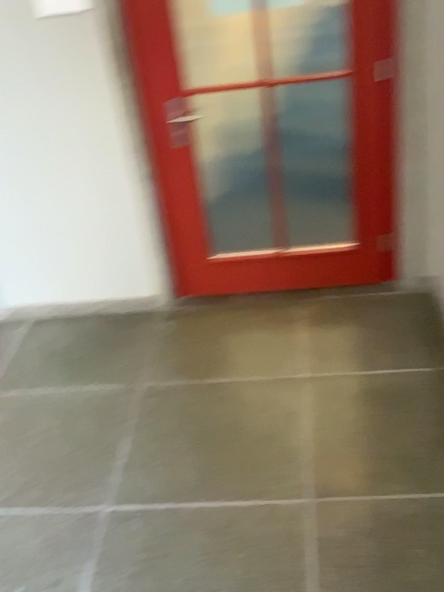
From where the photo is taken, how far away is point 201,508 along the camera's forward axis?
95.3 inches

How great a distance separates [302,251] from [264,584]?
178cm

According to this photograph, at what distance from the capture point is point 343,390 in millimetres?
2850

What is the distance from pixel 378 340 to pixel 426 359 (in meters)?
0.24

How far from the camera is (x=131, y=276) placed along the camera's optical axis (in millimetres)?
3566

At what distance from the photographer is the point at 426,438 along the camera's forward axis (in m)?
2.55

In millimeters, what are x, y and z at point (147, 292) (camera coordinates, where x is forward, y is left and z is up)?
(3603, 397, 20)

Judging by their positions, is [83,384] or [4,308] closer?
[83,384]

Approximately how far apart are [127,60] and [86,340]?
1371 mm

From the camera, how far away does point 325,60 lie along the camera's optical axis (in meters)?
2.99

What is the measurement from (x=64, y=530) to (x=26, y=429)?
607 millimetres

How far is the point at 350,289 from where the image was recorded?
3.49 metres

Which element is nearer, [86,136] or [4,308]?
[86,136]

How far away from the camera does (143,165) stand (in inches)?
127

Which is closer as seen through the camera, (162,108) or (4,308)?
(162,108)

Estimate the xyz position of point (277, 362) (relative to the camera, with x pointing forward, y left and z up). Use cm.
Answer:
(308, -25, -30)

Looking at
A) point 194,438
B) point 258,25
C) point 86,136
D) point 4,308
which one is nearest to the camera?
point 194,438

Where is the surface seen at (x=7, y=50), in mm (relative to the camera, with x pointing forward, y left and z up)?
(2980, 957, 1091)

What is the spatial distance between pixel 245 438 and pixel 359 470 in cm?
47

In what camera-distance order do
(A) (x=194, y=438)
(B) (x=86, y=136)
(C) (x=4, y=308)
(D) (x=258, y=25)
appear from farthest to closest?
1. (C) (x=4, y=308)
2. (B) (x=86, y=136)
3. (D) (x=258, y=25)
4. (A) (x=194, y=438)

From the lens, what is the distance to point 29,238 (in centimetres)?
348

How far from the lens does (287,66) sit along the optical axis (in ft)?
9.92

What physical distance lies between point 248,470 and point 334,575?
53cm
